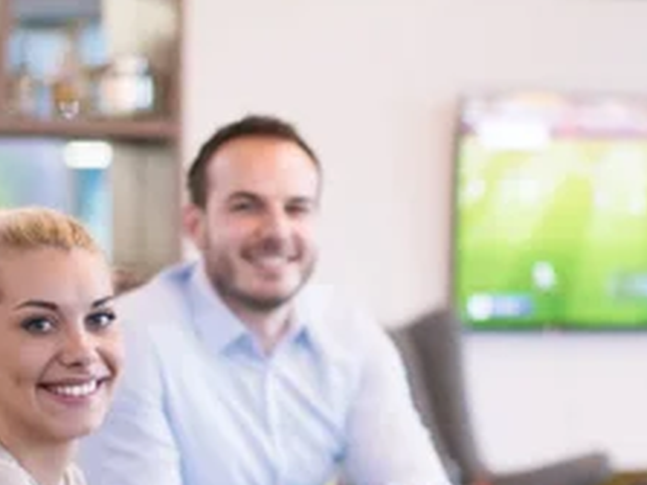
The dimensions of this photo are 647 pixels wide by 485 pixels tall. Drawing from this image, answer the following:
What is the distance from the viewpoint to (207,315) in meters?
2.47

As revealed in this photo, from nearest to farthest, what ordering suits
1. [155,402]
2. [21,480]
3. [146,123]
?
[21,480] → [155,402] → [146,123]

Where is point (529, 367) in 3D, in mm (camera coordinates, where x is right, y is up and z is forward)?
(470, -284, 5034)

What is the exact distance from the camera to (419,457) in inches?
99.6

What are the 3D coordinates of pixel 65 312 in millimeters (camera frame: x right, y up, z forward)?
(-192, -52, 1656)

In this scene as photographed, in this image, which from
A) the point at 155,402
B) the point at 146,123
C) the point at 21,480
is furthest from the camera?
the point at 146,123

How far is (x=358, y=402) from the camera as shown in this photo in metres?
2.55

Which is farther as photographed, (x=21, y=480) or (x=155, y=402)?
(x=155, y=402)

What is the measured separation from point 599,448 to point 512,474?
0.41m

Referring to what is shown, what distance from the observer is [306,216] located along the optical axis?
246 cm

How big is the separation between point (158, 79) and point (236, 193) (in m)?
2.31

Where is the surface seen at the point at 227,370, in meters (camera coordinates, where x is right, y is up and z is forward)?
(-0.11, -0.14, 2.46)

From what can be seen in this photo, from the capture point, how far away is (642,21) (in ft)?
17.0

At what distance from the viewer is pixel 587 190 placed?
5.07 metres

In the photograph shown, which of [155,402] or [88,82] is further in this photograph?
[88,82]

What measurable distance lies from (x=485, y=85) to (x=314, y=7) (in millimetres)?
458

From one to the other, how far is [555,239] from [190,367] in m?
2.70

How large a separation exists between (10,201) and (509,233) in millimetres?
1106

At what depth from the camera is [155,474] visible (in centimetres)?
234

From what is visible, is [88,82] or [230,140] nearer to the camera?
[230,140]

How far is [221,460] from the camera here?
2.43 metres

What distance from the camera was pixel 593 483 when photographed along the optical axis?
4746 millimetres

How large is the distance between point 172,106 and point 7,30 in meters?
0.38
